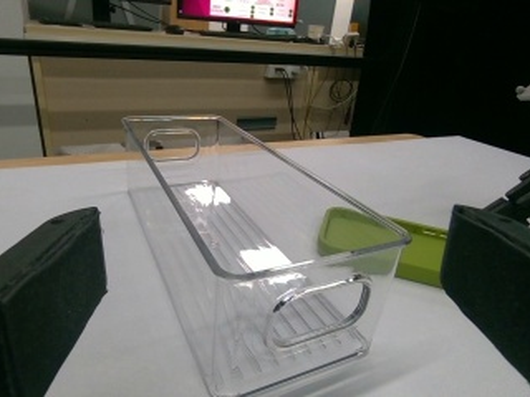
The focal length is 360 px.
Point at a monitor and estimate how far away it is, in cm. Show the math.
Pixel: (259, 17)
Edges: (178, 15), (295, 15)
Size in pixels = 295 - 178 = 117 px
True size ≈ 61.3 cm
Depth = focal length * true size / size in pixels = 360 * 61.3 / 117 = 188.6 cm
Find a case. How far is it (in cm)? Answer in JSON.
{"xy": [279, 301], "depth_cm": 14.5}
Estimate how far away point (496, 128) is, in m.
1.331
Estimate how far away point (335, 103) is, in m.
1.866
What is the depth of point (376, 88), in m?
1.552
